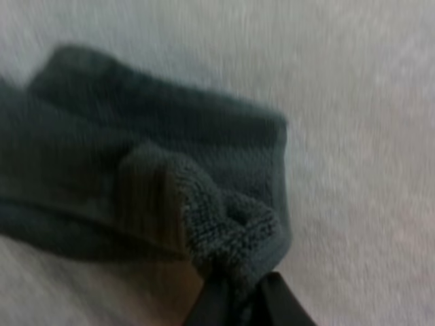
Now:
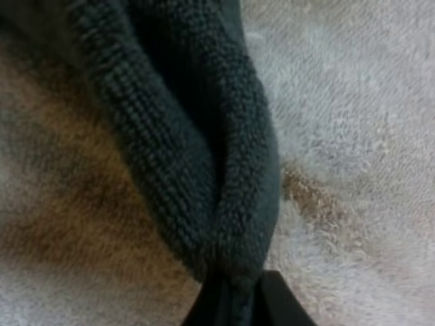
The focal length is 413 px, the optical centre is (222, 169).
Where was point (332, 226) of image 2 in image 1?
out of view
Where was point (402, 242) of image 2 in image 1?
out of view
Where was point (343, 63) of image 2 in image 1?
[323, 311]
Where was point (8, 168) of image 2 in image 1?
out of view
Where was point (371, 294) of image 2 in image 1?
out of view
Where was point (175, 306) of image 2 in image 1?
out of view
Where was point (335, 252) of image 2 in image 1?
out of view
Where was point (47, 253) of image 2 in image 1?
out of view
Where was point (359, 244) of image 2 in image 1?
out of view
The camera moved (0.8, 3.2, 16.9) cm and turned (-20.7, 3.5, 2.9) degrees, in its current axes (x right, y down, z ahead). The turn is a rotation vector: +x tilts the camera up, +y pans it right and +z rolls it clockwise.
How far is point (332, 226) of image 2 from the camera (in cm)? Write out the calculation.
Match in image 1: out of view, so can't triangulate
Estimated depth ~ 20.3 cm
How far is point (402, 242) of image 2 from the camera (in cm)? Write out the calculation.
Match in image 1: out of view, so can't triangulate
Estimated depth ~ 22.0 cm
